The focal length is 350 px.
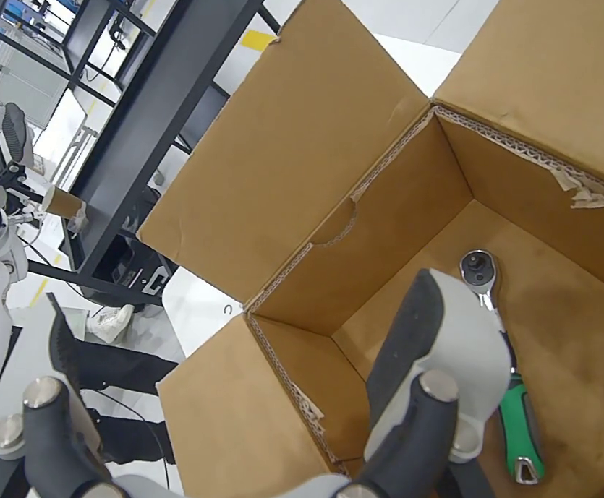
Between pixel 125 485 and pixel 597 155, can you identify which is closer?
pixel 125 485

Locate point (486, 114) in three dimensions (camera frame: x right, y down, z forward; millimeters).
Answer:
(124, -90, 252)

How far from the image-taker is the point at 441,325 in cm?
8.8

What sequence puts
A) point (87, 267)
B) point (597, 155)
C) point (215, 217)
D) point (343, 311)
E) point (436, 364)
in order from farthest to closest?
point (87, 267) > point (343, 311) > point (215, 217) > point (597, 155) > point (436, 364)

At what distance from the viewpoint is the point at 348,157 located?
29.8 cm

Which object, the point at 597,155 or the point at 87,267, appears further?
the point at 87,267

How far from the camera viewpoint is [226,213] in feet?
0.95

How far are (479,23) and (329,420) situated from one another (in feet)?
4.24

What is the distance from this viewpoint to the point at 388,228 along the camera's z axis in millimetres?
363

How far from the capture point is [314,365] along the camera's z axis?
0.34 metres

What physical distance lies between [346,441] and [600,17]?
32.5 cm

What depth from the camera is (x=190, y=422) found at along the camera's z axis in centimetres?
29.5

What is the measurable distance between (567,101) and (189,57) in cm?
69.2

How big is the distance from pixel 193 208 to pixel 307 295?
0.494ft

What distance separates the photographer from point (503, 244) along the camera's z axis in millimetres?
369

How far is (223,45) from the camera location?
2.069 feet

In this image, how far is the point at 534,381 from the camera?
32.0 centimetres

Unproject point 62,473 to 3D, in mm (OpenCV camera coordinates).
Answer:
(-44, 43, 58)

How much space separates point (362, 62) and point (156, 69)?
2.429ft

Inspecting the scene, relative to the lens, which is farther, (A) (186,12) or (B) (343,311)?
(A) (186,12)

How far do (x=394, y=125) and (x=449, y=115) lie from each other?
39 mm

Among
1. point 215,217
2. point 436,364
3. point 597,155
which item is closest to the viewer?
point 436,364

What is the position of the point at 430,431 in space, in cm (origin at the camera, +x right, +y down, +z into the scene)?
(2.6, 3.7, 7.4)
